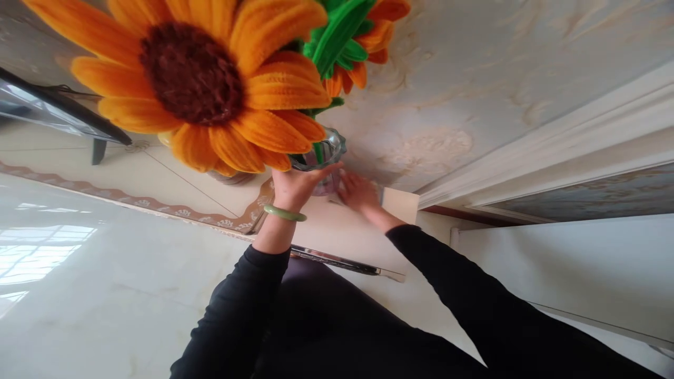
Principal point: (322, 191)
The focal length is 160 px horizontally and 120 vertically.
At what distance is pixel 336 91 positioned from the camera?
25.9 cm

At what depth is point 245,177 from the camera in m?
0.336

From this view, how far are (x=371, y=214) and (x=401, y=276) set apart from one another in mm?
222

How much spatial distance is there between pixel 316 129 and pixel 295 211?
15.4 centimetres

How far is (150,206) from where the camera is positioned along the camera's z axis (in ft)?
1.086

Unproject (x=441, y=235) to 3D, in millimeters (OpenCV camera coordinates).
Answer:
(612, 301, 844)

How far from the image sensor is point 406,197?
520 mm

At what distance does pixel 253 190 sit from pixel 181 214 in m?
0.149

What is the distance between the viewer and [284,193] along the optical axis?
229mm

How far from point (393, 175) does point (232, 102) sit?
618 millimetres

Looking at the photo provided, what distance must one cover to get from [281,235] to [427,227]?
2.874 feet

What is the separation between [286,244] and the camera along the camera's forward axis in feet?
0.819

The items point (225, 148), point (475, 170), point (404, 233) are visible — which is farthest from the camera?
point (475, 170)

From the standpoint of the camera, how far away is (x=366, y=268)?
1.381ft

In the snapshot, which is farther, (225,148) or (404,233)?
(404,233)

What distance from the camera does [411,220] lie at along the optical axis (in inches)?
19.45

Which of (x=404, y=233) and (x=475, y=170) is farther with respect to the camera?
(x=475, y=170)

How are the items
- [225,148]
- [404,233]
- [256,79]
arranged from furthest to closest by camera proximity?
1. [404,233]
2. [225,148]
3. [256,79]

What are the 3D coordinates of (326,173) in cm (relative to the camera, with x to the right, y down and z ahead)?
(0.4, -3.4, 23.2)

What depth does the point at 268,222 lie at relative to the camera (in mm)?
234

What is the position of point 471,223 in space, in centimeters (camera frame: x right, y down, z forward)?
(82.5, 23.9, 91.0)

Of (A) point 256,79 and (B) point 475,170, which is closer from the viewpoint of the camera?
(A) point 256,79

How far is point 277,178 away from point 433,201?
72.9 centimetres
